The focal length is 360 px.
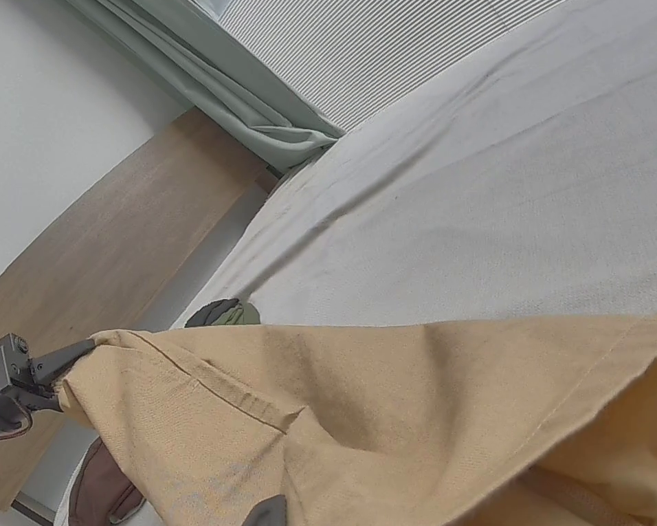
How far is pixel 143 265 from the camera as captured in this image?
3.308 feet

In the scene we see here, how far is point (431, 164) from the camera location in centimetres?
52.2

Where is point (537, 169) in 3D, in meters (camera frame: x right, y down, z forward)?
(0.208, -0.096, 0.330)

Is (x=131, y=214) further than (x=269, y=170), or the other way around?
(x=269, y=170)

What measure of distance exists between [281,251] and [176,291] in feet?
1.89

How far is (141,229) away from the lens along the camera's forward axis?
1040 millimetres

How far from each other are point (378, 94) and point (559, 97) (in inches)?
34.30

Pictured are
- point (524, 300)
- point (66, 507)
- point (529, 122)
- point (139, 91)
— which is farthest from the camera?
point (139, 91)

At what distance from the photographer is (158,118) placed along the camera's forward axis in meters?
1.28

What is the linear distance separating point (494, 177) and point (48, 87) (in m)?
1.45

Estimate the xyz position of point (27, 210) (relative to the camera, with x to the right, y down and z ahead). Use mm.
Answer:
(-912, -193, 870)

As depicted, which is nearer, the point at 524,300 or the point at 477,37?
the point at 524,300

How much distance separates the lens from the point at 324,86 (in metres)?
1.22

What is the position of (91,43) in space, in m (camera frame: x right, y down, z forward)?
(-0.927, -0.935, 1.160)

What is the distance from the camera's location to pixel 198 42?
1115 millimetres

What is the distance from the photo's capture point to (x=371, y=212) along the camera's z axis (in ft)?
1.80

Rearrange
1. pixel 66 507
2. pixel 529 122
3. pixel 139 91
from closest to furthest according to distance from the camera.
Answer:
pixel 529 122
pixel 66 507
pixel 139 91

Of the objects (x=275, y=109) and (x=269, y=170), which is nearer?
(x=275, y=109)

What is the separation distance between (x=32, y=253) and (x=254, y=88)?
0.91 meters

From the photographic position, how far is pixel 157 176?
1.14 meters

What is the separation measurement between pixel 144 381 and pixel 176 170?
1.12 meters

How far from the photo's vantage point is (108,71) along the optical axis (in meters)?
1.19

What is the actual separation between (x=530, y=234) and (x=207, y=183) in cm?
118.7
